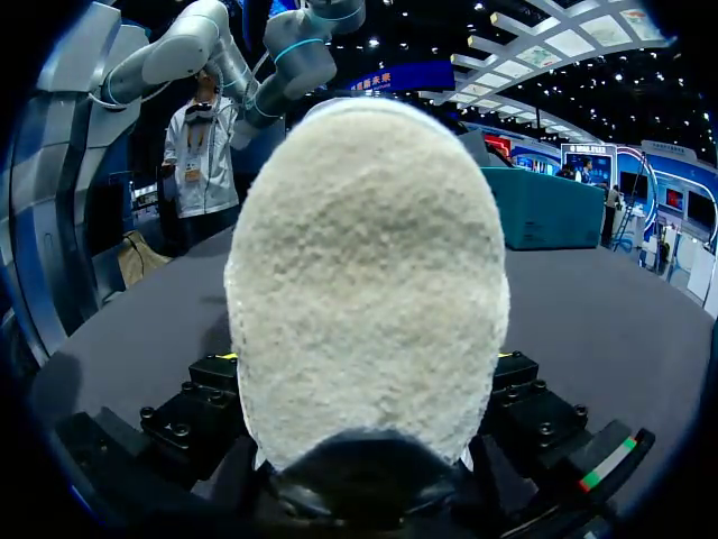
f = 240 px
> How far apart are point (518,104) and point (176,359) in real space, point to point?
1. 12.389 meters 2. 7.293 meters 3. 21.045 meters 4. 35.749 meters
2
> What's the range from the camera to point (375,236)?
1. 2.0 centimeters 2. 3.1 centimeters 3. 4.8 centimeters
3
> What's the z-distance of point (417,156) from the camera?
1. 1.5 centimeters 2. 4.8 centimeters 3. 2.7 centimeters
2
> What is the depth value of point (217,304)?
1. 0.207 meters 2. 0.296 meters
1
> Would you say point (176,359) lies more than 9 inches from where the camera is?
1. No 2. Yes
1
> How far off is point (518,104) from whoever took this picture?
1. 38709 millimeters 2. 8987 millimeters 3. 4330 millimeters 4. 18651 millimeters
3
